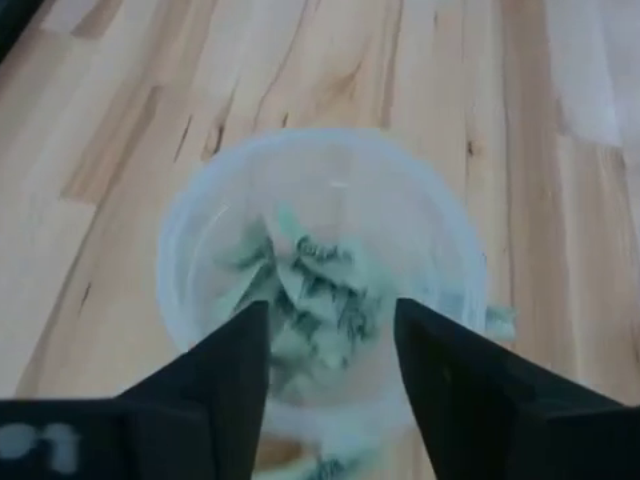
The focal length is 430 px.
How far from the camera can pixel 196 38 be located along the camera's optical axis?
284 millimetres

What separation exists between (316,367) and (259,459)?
0.158 ft

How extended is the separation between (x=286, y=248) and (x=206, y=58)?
0.17 metres

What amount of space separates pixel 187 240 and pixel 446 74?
9.18 inches

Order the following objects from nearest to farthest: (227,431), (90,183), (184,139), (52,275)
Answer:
(227,431), (52,275), (90,183), (184,139)

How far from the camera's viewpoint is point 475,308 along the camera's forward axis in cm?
13.7

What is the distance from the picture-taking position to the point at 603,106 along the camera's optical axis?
304 millimetres

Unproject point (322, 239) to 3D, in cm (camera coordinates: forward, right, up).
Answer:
(17.9, 0.1, 0.0)

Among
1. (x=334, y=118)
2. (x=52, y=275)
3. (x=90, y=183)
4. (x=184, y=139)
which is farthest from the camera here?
(x=334, y=118)

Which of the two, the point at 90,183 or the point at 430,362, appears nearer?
the point at 430,362

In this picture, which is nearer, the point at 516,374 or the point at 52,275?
the point at 516,374

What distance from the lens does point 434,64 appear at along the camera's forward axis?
0.30 meters

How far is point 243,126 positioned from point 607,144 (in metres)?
0.23

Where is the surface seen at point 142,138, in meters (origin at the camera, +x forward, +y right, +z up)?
(0.244, -0.103, 0.059)

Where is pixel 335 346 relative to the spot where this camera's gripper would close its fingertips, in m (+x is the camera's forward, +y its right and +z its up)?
(0.070, 0.002, -0.024)

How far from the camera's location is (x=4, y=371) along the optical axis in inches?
7.19

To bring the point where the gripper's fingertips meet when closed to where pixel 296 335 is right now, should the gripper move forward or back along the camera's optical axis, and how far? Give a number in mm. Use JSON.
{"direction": "forward", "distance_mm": 66}

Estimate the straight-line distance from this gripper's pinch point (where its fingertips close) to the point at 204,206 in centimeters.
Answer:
6.3

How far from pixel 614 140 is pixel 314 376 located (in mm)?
256

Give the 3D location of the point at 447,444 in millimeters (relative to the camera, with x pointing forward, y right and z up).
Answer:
(79, 23, -37)

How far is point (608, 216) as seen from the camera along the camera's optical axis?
264mm

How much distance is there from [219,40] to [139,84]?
0.06 meters

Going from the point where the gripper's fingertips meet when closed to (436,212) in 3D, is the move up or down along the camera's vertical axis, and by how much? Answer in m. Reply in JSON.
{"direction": "up", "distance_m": 0.030}

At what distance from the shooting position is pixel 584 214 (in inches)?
10.34

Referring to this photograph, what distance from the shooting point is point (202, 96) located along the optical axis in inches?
10.34

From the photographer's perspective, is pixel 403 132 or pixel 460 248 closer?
pixel 460 248

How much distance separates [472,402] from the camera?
7.0cm
